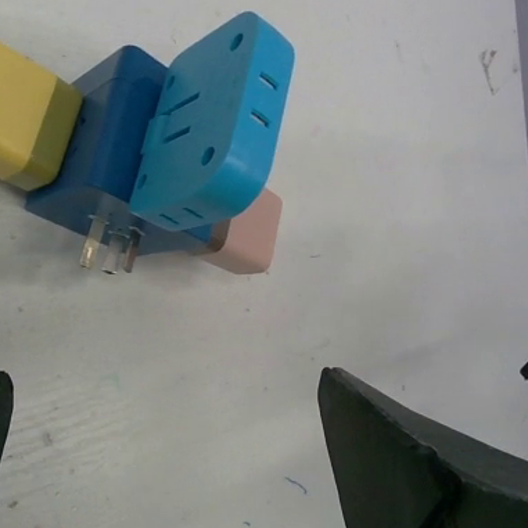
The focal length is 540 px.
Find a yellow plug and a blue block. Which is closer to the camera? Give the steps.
Yellow plug: at (3, 118), depth ≈ 18.9 cm
Blue block: at (209, 146), depth ≈ 15.6 cm
Compare the depths: 15.6 < 18.9
Closer: blue block
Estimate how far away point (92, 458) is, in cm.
24.5
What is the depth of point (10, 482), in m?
0.221
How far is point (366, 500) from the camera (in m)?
0.112
